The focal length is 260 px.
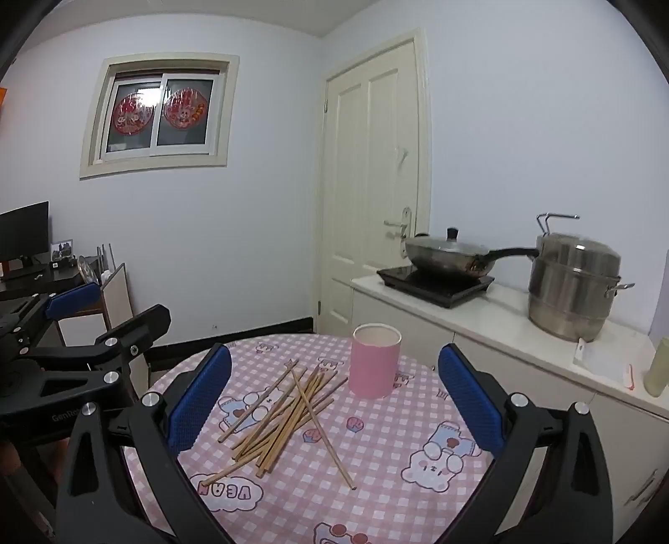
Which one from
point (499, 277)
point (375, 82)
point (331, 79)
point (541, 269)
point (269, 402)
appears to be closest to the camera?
point (269, 402)

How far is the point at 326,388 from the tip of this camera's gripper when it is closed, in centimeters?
33.9

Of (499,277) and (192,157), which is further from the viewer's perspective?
(192,157)

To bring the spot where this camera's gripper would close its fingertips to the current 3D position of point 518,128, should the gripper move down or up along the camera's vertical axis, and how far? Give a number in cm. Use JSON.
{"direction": "up", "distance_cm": 58.8}

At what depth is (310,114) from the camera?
1.687 m

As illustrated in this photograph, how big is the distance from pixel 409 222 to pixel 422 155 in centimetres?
33.7

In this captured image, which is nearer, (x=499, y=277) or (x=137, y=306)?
(x=499, y=277)

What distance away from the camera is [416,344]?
2.105 feet

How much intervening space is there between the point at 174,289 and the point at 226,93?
4.449 ft

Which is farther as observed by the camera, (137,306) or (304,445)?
(137,306)

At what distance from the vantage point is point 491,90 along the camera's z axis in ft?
2.348

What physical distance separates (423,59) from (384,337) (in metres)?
1.342

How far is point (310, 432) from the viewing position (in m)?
0.323

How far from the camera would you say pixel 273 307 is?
1904 mm

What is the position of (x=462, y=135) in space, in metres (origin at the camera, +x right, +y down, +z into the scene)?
(0.553, -0.586, 0.893)

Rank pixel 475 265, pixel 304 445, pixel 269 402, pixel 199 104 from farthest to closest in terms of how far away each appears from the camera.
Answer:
pixel 199 104, pixel 475 265, pixel 269 402, pixel 304 445

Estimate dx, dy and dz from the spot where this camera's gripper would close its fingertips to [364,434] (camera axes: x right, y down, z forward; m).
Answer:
(0.045, 0.197, 0.192)

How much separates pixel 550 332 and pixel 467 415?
613mm

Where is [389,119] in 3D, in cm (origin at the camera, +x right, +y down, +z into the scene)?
(30.8, -82.7, 120.1)

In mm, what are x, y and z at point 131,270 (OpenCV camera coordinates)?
(-1263, -19, 1265)

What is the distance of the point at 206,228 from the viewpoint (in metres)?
1.506

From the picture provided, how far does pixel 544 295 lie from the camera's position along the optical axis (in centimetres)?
47.4

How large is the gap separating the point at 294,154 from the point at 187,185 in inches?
30.77

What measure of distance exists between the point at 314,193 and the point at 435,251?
1354 millimetres

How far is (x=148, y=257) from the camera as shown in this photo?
132.1 cm

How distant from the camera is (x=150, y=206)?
126.7cm

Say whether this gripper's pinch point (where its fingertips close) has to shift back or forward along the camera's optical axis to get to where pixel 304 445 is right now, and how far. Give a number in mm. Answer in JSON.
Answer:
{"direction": "forward", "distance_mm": 168}
